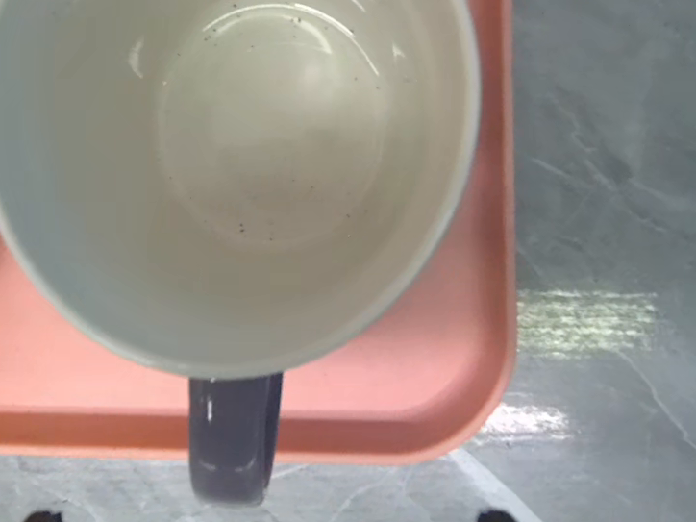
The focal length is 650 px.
Depth-wise, which is further back, the spot at pixel (x=232, y=420) or the spot at pixel (x=268, y=199)?
[a] the spot at pixel (x=268, y=199)
[b] the spot at pixel (x=232, y=420)
Answer: a
Depth-wise, which is further back, the lavender cup at (x=227, y=96) or the spot at pixel (x=32, y=192)?
[a] the lavender cup at (x=227, y=96)
[b] the spot at pixel (x=32, y=192)
Answer: a
Depth-wise, which is further back, the spot at pixel (x=423, y=419) or the spot at pixel (x=163, y=315)?
[a] the spot at pixel (x=163, y=315)
[b] the spot at pixel (x=423, y=419)
Answer: b
